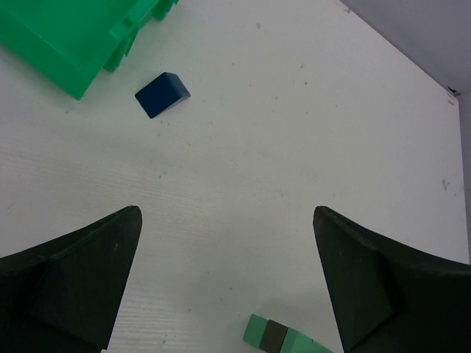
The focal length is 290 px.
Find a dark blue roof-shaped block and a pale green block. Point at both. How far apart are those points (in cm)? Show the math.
Dark blue roof-shaped block: pixel (162, 94), depth: about 28.8 cm
Pale green block: pixel (283, 340), depth: about 27.4 cm
Offset in the image plane: about 26.9 cm
Depth offset = 28.8 - 27.4 = 1.4 cm
Straight-line distance = sqrt(offset in the image plane^2 + depth offset^2) = sqrt(26.9^2 + 1.4^2) = 26.9 cm
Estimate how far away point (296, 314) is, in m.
0.356
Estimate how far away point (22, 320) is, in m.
0.071
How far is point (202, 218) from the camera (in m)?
0.309
